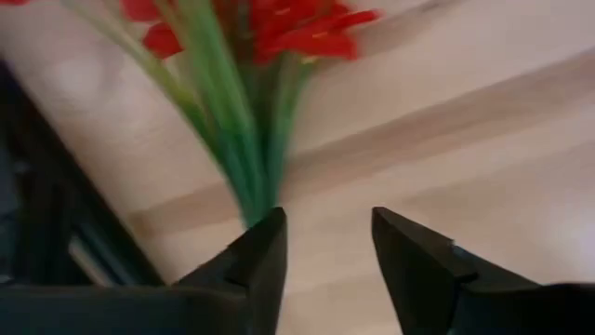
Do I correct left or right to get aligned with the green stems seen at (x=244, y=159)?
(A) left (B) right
A
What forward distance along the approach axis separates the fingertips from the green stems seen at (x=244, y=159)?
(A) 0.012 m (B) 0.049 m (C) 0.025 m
B
